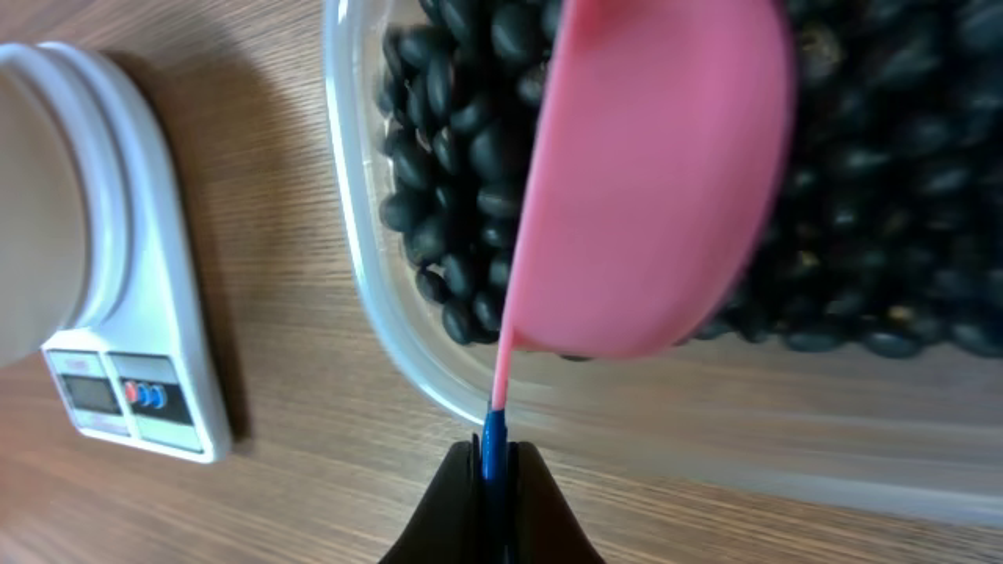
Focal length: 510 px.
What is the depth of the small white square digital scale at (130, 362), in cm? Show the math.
Real size ~ 21.4 cm
Edge pixels: (61, 45), (149, 450)
Apparent size = sqrt((149 - 61)**2 + (450 - 45)**2) = 414 px
Depth = focal length * real size / apparent size = 510 * 21.4 / 414 = 26.4 cm
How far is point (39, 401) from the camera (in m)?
0.391
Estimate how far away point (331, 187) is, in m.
0.207
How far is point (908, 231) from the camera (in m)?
0.088
